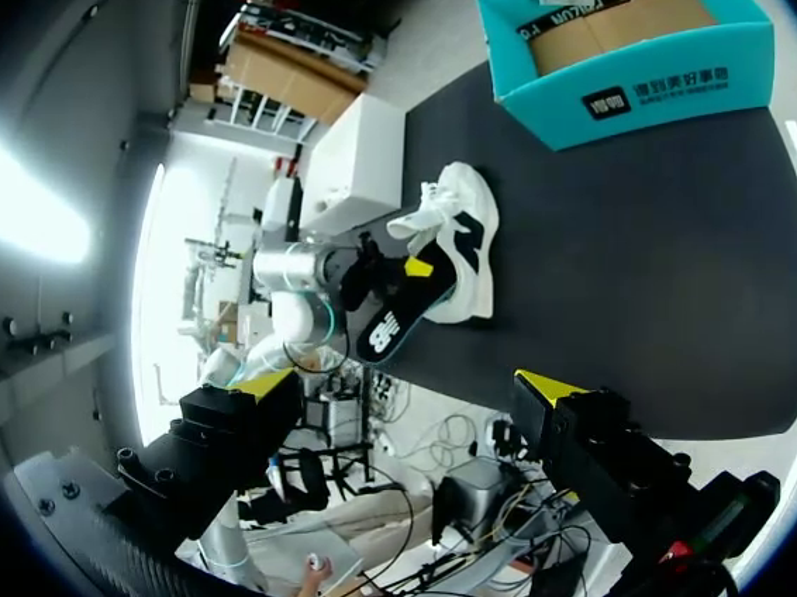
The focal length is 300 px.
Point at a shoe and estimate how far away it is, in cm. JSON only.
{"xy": [456, 216], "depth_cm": 47.6}
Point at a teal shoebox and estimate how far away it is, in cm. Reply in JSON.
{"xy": [613, 78], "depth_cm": 21.9}
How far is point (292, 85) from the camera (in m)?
2.931
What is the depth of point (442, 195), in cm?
49.1
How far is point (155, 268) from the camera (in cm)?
353.4
